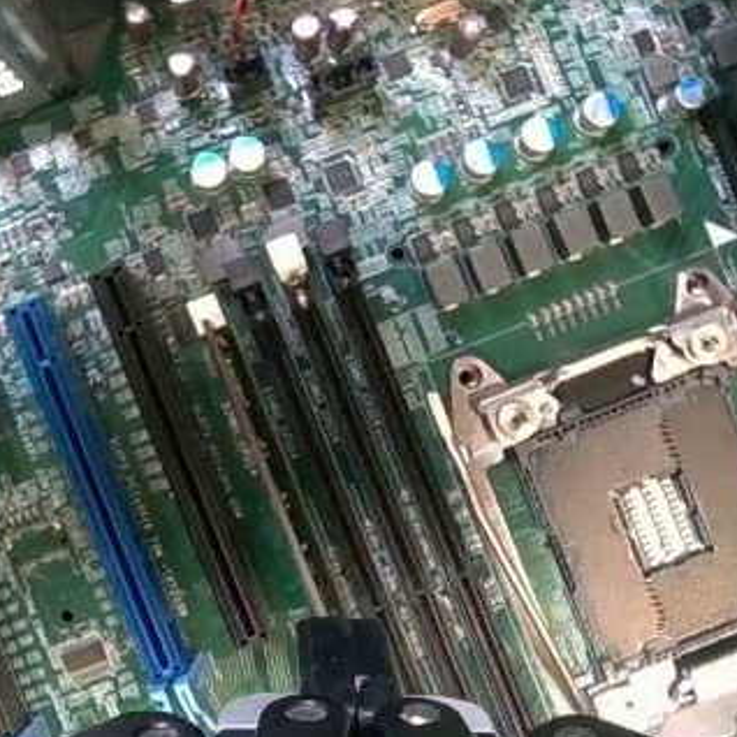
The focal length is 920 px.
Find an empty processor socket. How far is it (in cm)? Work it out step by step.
Location: (657, 515)
Endpoints: (615, 403), (707, 641)
Size in the image = sqrt((707 - 615)^2 + (641 - 403)^2) = 255 px
Actual size: about 5.8 cm
Depth = focal length * actual size / size in the image = 920 * 5.8 / 255 = 20.9 cm
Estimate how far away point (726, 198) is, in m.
0.21
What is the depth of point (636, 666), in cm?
20.4
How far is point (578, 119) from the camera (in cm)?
20.6
